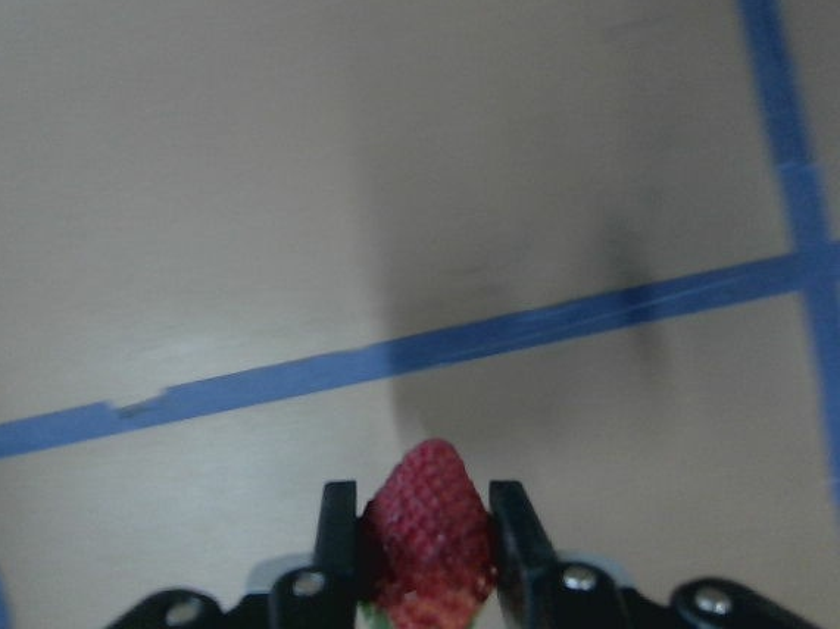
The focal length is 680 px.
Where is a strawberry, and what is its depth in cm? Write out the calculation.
Location: (425, 522)
Edge pixels: (364, 542), (490, 530)
Size in the image = √((490 − 364)² + (542 − 530)²) = 127 px
Actual size ≈ 2.5 cm
Distance = focal length × actual size ÷ size in the image = 680 × 2.5 ÷ 127 = 13.4 cm
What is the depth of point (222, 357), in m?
0.18
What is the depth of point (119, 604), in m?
0.20
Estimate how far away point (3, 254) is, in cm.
18.5
